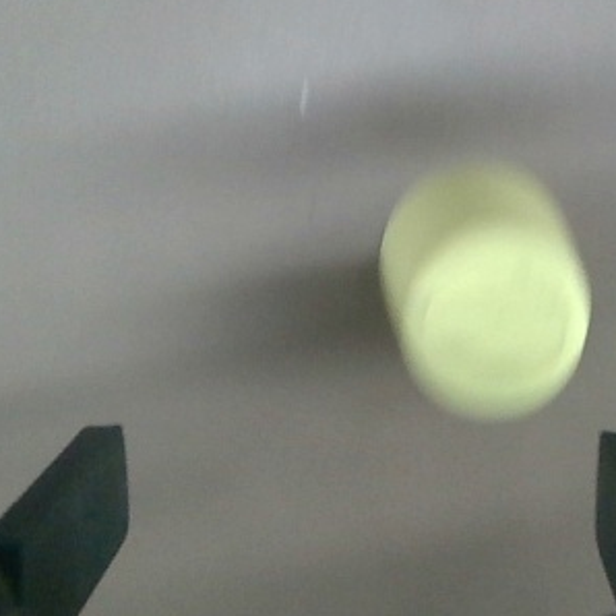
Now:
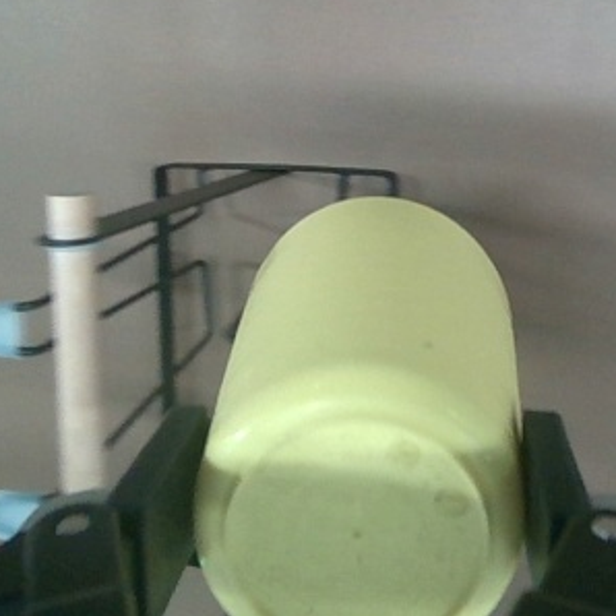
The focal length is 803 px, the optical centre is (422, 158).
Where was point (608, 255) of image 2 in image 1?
[30, 425]
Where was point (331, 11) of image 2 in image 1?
out of view
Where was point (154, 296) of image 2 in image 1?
out of view
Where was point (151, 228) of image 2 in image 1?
out of view
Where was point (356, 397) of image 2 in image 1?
moved
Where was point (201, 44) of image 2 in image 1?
out of view
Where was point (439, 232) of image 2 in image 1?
moved
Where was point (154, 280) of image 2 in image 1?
out of view
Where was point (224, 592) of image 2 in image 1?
moved
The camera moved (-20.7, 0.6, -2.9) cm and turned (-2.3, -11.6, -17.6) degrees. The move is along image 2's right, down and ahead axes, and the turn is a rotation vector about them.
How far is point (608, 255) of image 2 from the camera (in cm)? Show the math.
Match in image 1: (30, 425)
Lens distortion: small
With the camera's turn undone = (30, 425) rotated by (2.3, 11.6, 17.6) degrees = (166, 275)
Shift in x = 166 − 608 = -442 px
Pixels from centre = 166 − 422 = -256 px
Depth = (focal length × move right − pixels from centre × move ahead) / shift = (803 × (-20.7) − (-256) × (-2.9)) / (-442) = (-16622.1 − 742.4) / (-442) = -17364.5 / (-442) = 39.3 cm
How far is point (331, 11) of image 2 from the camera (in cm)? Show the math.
Match in image 1: out of view, so can't triangulate
Estimated depth ≈ 40.4 cm
